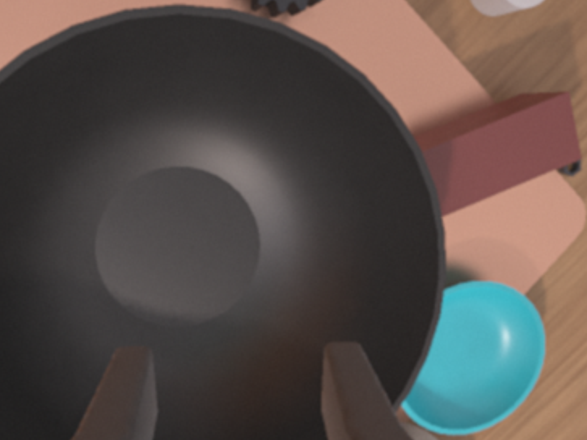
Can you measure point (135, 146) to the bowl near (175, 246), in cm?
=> 5.1
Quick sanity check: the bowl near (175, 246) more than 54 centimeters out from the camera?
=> no
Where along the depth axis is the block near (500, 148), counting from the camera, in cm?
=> 28.6
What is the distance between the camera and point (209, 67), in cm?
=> 24.3
